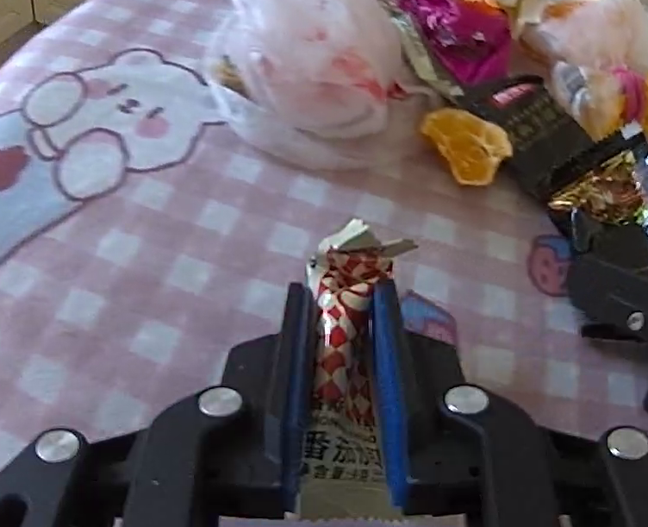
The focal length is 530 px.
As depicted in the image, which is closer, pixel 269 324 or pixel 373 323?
pixel 373 323

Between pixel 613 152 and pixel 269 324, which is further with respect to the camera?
pixel 613 152

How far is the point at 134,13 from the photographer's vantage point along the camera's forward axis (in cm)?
23.3

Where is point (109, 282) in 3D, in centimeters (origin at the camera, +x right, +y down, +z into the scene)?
(-6.4, 0.8, 15.1)

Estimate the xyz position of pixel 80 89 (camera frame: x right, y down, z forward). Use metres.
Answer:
(-0.102, -0.068, 0.195)

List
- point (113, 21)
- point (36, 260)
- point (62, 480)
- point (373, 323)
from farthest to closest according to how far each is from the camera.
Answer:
point (113, 21)
point (36, 260)
point (373, 323)
point (62, 480)

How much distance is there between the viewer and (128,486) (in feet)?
0.24

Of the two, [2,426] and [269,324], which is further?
[269,324]

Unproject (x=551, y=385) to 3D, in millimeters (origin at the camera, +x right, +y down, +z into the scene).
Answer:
(71, 41, 155)

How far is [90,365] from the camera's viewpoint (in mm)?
135

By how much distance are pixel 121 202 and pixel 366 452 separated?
4.50 inches

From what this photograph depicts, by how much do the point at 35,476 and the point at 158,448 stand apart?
20mm

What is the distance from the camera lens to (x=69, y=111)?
18.6 centimetres

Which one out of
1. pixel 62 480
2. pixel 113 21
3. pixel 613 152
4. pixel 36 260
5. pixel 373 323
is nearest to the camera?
pixel 62 480

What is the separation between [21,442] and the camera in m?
0.12

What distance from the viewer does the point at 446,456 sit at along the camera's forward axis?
0.08m

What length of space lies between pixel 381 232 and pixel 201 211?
0.200ft

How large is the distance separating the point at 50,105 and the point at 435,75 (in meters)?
0.17

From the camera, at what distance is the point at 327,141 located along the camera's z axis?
7.32 inches

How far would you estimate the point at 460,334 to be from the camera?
0.532 ft

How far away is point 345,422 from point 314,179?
10.3cm

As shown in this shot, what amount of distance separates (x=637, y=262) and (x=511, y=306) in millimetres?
52

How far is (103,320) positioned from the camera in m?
0.14
